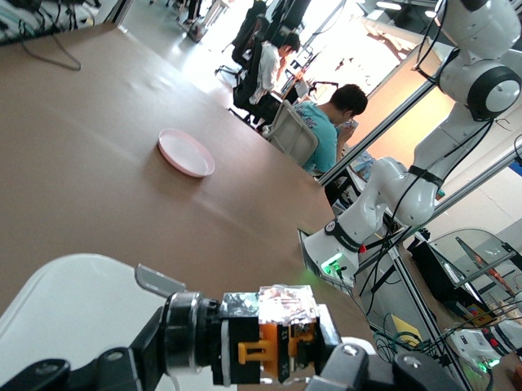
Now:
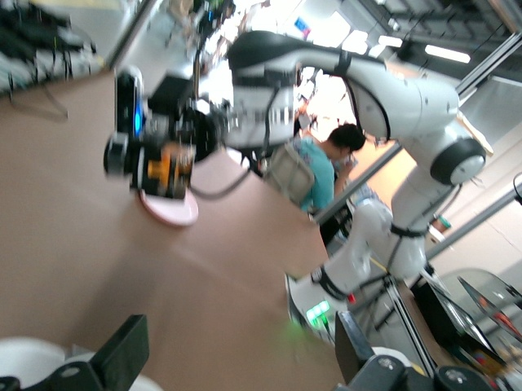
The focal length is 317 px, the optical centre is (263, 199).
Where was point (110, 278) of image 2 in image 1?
[142, 221]
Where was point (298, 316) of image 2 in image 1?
[313, 266]
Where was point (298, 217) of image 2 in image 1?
[304, 177]
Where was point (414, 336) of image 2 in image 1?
[414, 291]
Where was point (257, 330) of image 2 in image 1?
[277, 275]
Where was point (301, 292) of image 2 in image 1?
[315, 243]
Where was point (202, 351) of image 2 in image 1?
[231, 290]
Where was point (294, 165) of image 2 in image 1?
[298, 129]
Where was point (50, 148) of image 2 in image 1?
[69, 97]
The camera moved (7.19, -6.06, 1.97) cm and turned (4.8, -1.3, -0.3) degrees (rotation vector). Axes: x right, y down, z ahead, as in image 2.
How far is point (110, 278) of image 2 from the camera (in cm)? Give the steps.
Match in image 1: (142, 221)
Lens distortion: small
With the camera's turn undone = (142, 221) rotated by (-4.8, 1.3, 0.3) degrees = (149, 247)
Parallax in x = 149 - 110 = 39 px
Pixels from centre = 149 - 263 = -114 px
Depth = (focal length * move right - pixels from centre * move ahead) / parallax = (317 * 7.19 - (-114) * 1.97) / 39 = (2279.23 - (-224.58)) / 39 = 2503.81 / 39 = 64.2 cm
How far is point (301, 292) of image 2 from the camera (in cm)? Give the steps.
Match in image 1: (315, 243)
Lens distortion: small
With the camera's turn undone = (315, 243) rotated by (-4.8, 1.3, 0.3) degrees = (323, 271)
Parallax in x = 323 - 301 = 22 px
Pixels from centre = 323 - 263 = 60 px
Depth = (focal length * move right - pixels from centre * move ahead) / parallax = (317 * 7.19 - 60 * 1.97) / 22 = (2279.23 - 118.2) / 22 = 2161.03 / 22 = 98.2 cm
